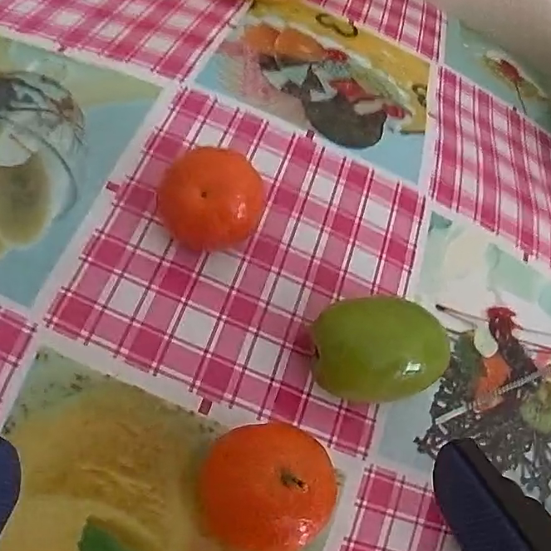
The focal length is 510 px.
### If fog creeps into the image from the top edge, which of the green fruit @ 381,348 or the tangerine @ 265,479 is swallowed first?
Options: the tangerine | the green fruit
the green fruit

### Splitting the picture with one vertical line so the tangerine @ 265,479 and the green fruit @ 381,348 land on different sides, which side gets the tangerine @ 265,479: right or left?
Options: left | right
left

